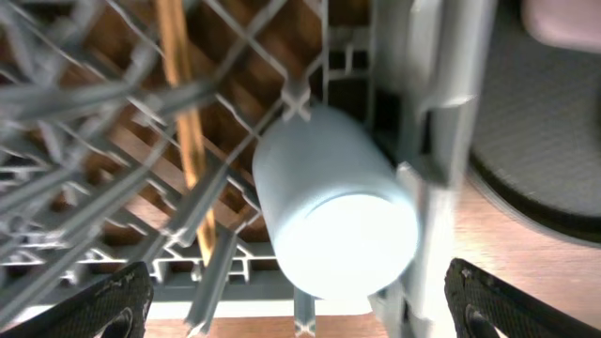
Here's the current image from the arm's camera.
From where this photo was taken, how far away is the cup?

~108 millimeters

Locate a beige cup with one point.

beige cup not found

